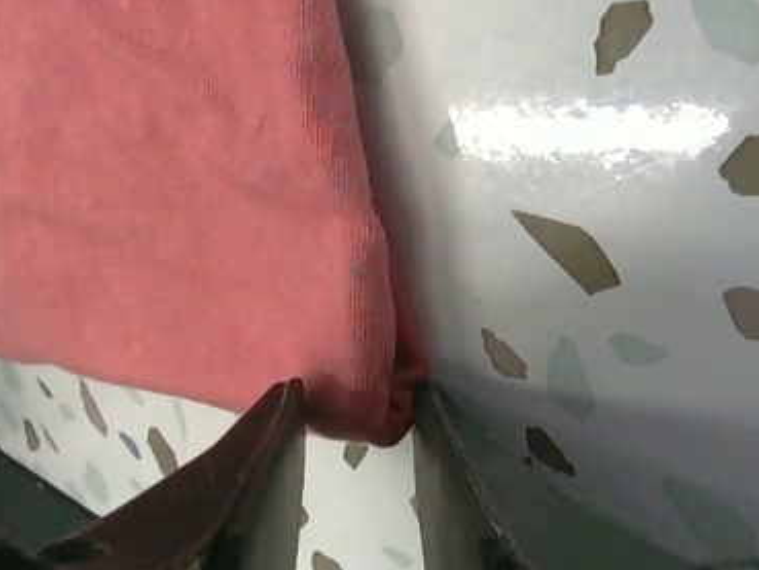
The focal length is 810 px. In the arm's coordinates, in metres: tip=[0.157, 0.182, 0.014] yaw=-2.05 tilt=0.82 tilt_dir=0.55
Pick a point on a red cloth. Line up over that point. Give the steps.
Red cloth: at (58, 5)
Where the gripper would land: (358, 402)
Gap right in the image ≈ -0.079 m
Gap up in the image ≈ 0.063 m
Image right, in the arm's axes = (cos(yaw), sin(yaw)) = (cos(-2.05), sin(-2.05)) = (-0.461, -0.887)
Image up, in the arm's axes = (-sin(yaw), cos(yaw)) = (0.887, -0.461)
Move = gap right · image right + gap up · image up = -0.079 · (-0.461, -0.887) + 0.063 · (0.887, -0.461) = (0.092, 0.041) m
Target = tip + move = (0.157, 0.182) + (0.092, 0.041) = (0.249, 0.223) m
Distance to move = √(0.092² + 0.041²) = 0.101 m
Lined up to begin with (within 0.02 m)? 0.101 ≥ 0.02, so no
